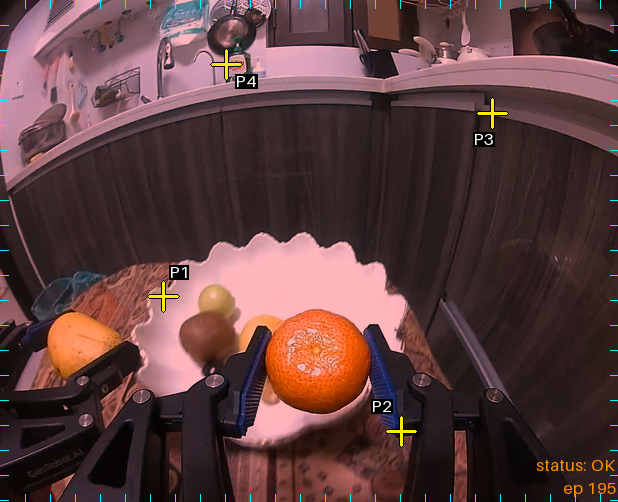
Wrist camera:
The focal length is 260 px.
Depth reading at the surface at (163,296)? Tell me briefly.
27.3 cm.
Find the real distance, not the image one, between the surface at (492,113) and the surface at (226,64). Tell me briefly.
Best guess: 104.8 cm.
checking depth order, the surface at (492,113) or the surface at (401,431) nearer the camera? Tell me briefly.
Looks like the surface at (401,431).
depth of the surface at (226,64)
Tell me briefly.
84.1 cm or so.
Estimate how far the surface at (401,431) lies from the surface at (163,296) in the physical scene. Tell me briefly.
approx 29.7 cm
